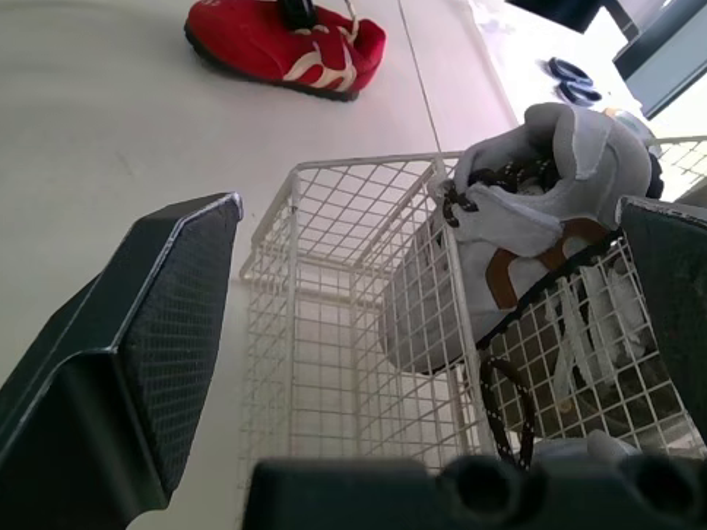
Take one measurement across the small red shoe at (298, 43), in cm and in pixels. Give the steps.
Actual size ≈ 15.3 cm
Edges: (188, 18), (379, 62)
Apparent size = √((379 - 188)² + (62 - 18)²) = 196 px
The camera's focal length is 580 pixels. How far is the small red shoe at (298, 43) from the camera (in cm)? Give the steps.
Distance from the camera = focal length × actual size / apparent size = 580 × 15.3 / 196 = 45.3 cm
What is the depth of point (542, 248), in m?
0.24
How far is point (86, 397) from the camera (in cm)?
5.9
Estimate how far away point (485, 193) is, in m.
0.24
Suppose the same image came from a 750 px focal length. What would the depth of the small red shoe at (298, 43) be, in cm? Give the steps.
Distance from the camera = focal length × actual size / apparent size = 750 × 15.3 / 196 = 58.5 cm
